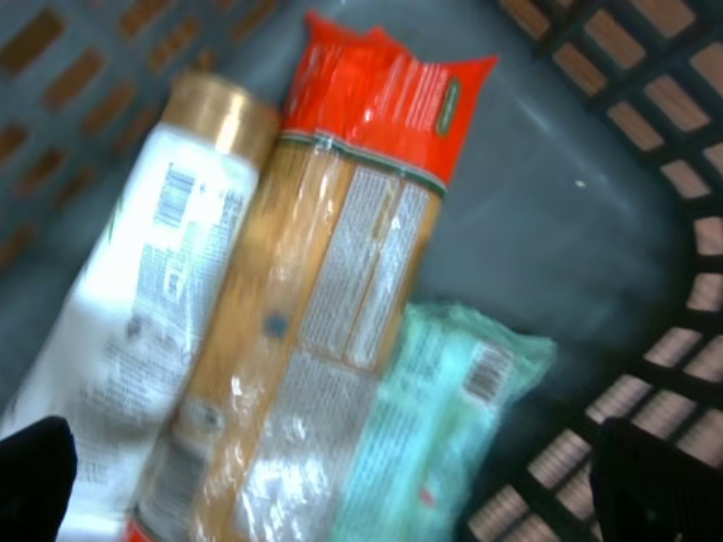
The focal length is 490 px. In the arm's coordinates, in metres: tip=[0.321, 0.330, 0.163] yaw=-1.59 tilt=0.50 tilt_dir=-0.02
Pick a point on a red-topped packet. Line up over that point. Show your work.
Red-topped packet: pixel (354, 286)
Where the gripper would land: (324, 367)
Gap right in the picture ~ 0.011 m
Gap up in the picture ~ 0.032 m
Picture right, in the arm's axes = (cos(yaw), sin(yaw)) = (cos(-1.59), sin(-1.59)) = (-0.019, -1.000)
Picture up, in the arm's axes = (-sin(yaw), cos(yaw)) = (1.000, -0.019)
Move = gap right * picture right + gap up * picture up = 0.011 * (-0.019, -1.000) + 0.032 * (1.000, -0.019) = (0.032, -0.012) m
Target = tip + move = (0.321, 0.330) + (0.032, -0.012) = (0.353, 0.318) m
Distance to move = sqrt(0.032**2 + (-0.012)**2) = 0.034 m
Lined up already (within 0.02 m)? 0.034 >= 0.02, so no
